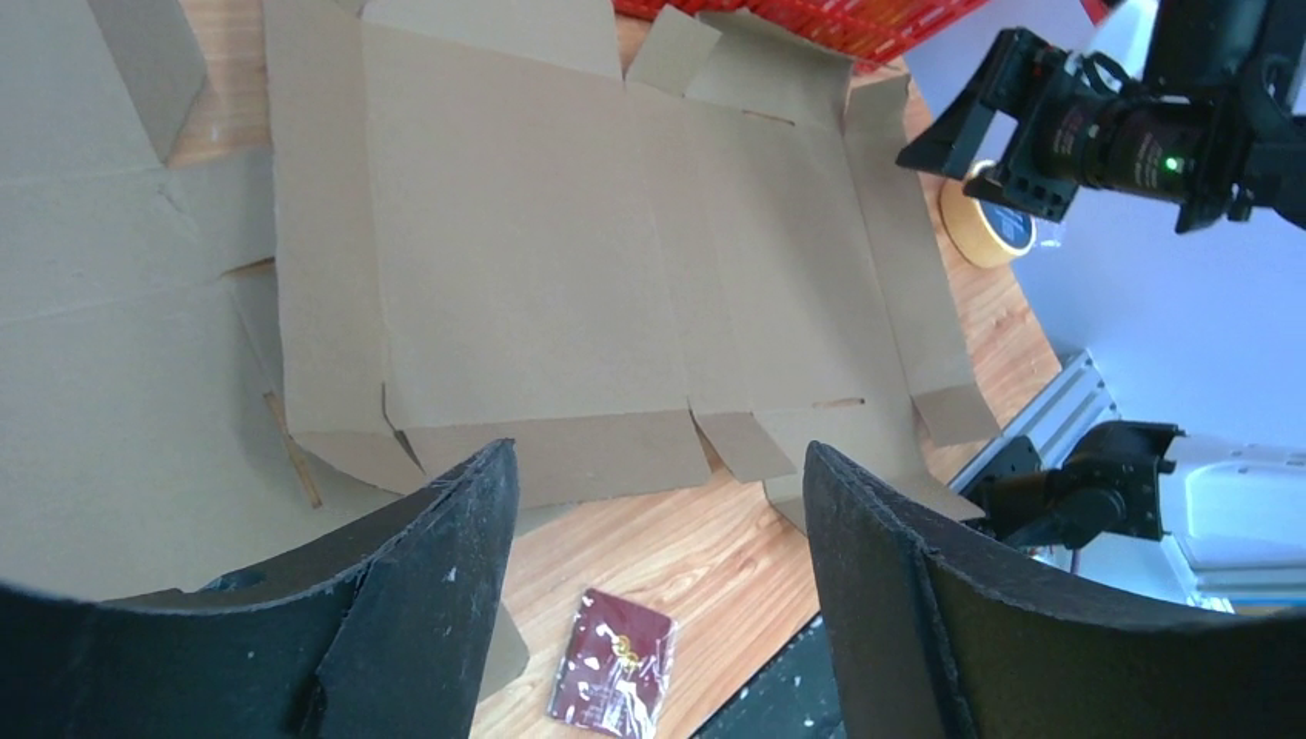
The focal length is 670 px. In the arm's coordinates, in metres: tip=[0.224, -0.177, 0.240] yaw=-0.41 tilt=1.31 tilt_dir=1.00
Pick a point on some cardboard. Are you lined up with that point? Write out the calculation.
Cardboard: at (606, 262)
Where the gripper would land if it went straight down: (431, 553)
Gap right in the picture ≈ 0.088 m
Gap up in the picture ≈ 0.195 m
Picture right, in the arm's axes = (cos(yaw), sin(yaw)) = (cos(-0.41), sin(-0.41)) = (0.917, -0.399)
Picture up, in the arm's axes = (-sin(yaw), cos(yaw)) = (0.399, 0.917)
Move = gap right · picture right + gap up · picture up = 0.088 · (0.917, -0.399) + 0.195 · (0.399, 0.917) = (0.159, 0.144) m
Goal = tip + move = (0.224, -0.177) + (0.159, 0.144) = (0.383, -0.033) m
Distance to move = √(0.159² + 0.144²) = 0.215 m
Lined up (within 0.02 m)? 0.215 ≥ 0.02, so no
